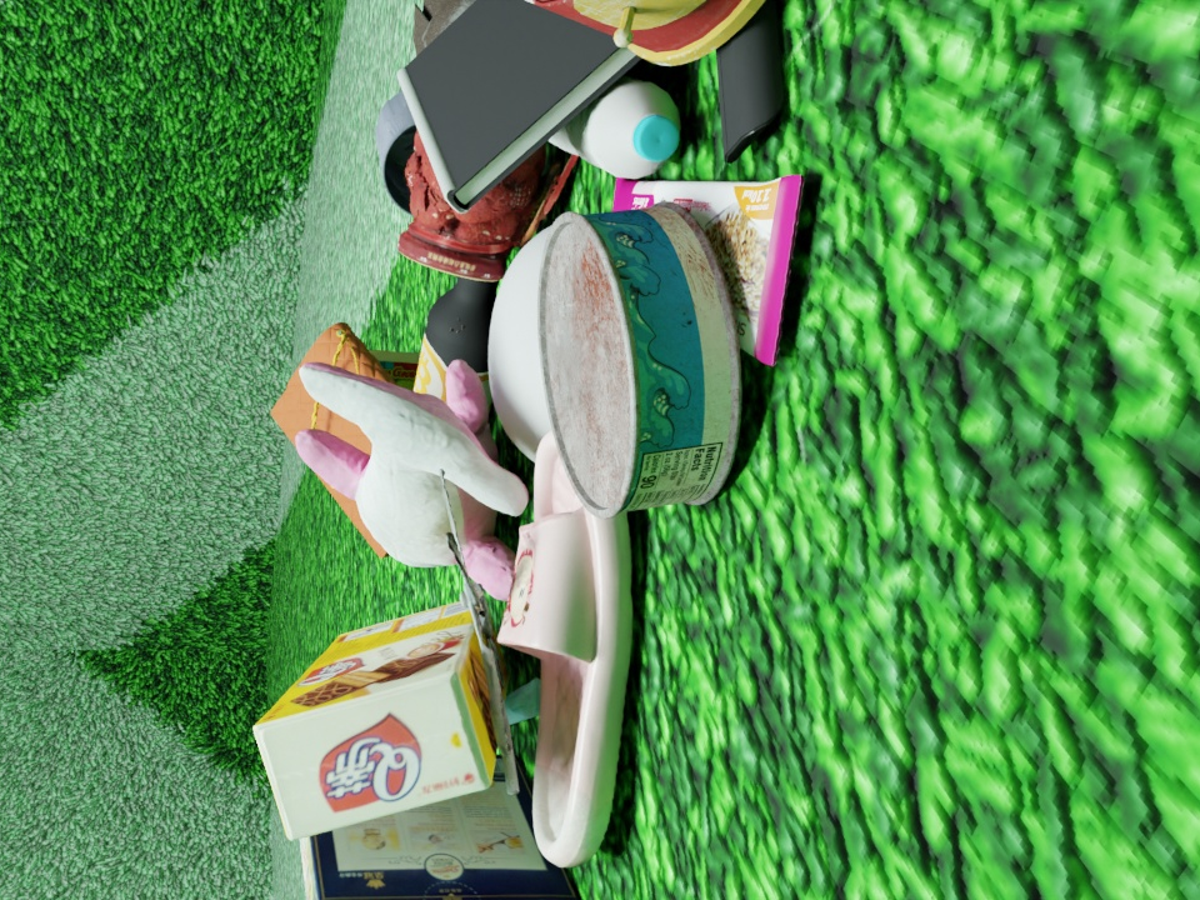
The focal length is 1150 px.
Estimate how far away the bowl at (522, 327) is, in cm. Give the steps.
Edges: (538, 233), (532, 460)
Physical size across the line of sight ≈ 13.4 cm
Size in the image = √((538 − 532)² + (460 − 233)²) = 227 px
Distance from the camera = focal length × physical size ÷ size in the image = 1150 × 13.4 ÷ 227 = 67.9 cm
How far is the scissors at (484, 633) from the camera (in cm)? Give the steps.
Edges: (445, 479), (519, 792)
Physical size across the line of sight ≈ 17.1 cm
Size in the image = √((519 − 445)² + (792 − 479)²) = 322 px
Distance from the camera = focal length × physical size ÷ size in the image = 1150 × 17.1 ÷ 322 = 61.1 cm
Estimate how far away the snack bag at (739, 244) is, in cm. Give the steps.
Edges: (769, 180), (768, 366)
Physical size across the line of sight ≈ 8.2 cm
Size in the image = √((769 − 768)² + (366 − 180)²) = 186 px
Distance from the camera = focal length × physical size ÷ size in the image = 1150 × 8.2 ÷ 186 = 50.7 cm
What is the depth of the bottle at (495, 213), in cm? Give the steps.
Edges: (406, 161), (569, 180)
Physical size across the line of sight ≈ 10.1 cm
Size in the image = √((569 − 406)² + (180 − 161)²) = 164 px
Distance from the camera = focal length × physical size ÷ size in the image = 1150 × 10.1 ÷ 164 = 70.8 cm
